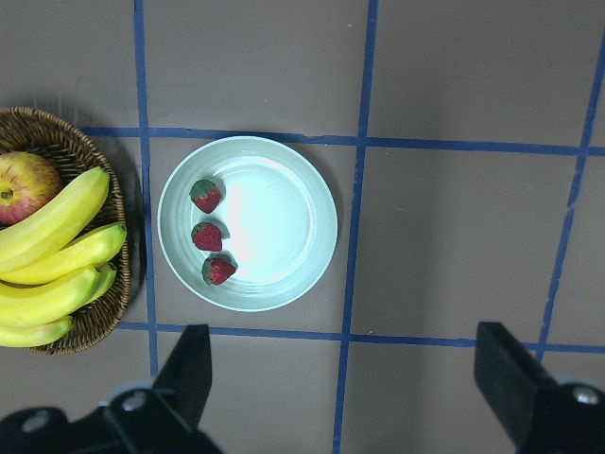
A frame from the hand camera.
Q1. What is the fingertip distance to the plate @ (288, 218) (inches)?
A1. about 13.5 in

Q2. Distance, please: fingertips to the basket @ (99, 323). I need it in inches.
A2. about 17.4 in

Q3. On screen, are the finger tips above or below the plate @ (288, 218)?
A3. below

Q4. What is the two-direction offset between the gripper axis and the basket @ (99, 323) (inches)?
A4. 10.4 in left, 5.7 in down

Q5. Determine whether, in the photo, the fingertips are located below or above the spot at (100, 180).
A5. below

